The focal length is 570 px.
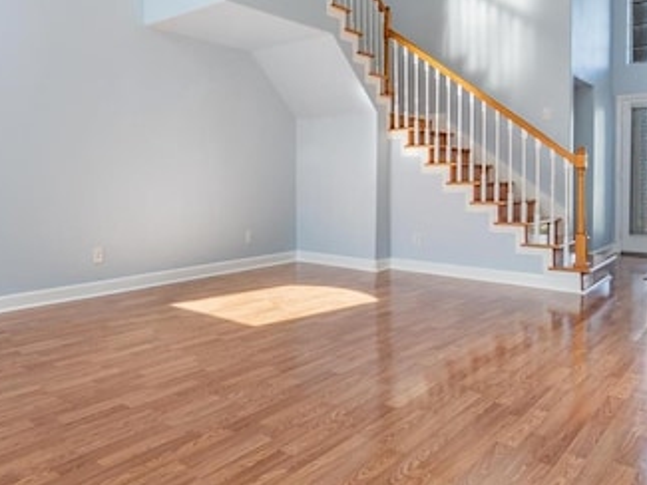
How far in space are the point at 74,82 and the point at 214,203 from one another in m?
1.96

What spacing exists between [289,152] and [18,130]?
339 cm

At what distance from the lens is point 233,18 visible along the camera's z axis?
15.6ft

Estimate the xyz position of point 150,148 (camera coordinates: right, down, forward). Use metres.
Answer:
(-1.61, -0.88, 5.03)

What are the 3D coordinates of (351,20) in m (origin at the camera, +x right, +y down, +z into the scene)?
(0.28, -2.42, 6.12)

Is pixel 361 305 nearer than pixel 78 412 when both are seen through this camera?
No

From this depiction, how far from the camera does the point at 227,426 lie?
2454mm

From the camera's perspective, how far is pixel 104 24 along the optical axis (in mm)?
4446

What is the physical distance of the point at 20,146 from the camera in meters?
3.97

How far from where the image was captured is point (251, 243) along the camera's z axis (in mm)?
6276

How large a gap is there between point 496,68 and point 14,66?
534 cm

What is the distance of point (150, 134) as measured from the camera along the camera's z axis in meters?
5.01

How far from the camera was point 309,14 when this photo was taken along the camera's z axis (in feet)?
16.9

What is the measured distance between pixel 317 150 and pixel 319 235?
999mm

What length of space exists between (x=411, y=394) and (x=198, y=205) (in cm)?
330

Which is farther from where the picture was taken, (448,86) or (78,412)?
(448,86)

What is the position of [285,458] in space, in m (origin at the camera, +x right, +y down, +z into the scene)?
(-0.16, 0.80, 2.23)

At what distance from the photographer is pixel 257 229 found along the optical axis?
634 centimetres

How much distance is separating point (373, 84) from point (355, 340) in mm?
3298

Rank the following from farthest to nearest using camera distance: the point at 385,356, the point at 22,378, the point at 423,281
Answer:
the point at 423,281 → the point at 385,356 → the point at 22,378

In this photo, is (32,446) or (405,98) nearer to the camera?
(32,446)

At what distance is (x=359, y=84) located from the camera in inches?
233

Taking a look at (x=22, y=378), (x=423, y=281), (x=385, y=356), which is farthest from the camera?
(x=423, y=281)
